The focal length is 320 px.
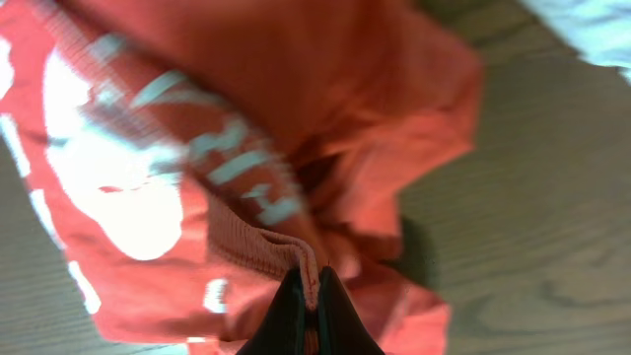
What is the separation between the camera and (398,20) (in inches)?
7.28

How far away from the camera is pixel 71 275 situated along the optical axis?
0.638ft

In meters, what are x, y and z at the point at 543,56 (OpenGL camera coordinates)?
(0.163, 0.084, -0.223)

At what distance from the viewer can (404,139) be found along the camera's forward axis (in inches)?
7.46

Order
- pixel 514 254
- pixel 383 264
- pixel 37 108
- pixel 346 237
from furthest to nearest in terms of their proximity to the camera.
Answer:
pixel 514 254 > pixel 383 264 > pixel 346 237 > pixel 37 108

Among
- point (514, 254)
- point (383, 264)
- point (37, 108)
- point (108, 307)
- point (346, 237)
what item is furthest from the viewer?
point (514, 254)

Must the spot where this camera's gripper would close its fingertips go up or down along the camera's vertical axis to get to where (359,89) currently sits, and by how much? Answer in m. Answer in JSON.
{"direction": "up", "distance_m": 0.083}

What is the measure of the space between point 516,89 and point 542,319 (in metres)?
0.200

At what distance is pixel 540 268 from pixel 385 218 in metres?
0.159

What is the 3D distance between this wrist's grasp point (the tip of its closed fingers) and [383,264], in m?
0.145

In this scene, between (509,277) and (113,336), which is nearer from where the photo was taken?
(113,336)

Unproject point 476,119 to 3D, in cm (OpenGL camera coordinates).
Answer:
(11.5, 4.0, -22.4)

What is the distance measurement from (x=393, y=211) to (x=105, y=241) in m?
0.163

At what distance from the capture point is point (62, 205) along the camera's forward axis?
0.509 feet

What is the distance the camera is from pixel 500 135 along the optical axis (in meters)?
0.230

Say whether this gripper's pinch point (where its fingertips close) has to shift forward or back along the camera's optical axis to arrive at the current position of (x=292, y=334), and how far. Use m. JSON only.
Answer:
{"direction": "back", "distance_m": 0.036}

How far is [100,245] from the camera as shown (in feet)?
0.517

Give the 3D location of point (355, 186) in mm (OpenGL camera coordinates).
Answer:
(26, -6, -192)

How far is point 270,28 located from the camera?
0.517 feet

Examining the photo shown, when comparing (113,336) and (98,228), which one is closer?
(98,228)

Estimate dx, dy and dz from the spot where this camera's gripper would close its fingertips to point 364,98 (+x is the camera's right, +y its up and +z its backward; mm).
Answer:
(29, 78, -83)

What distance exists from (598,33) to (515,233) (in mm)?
153

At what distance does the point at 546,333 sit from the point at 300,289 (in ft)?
1.020

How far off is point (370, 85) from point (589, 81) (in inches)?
7.17

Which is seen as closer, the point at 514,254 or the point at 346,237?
the point at 346,237

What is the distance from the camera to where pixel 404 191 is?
22.5cm

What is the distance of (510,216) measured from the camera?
0.808ft
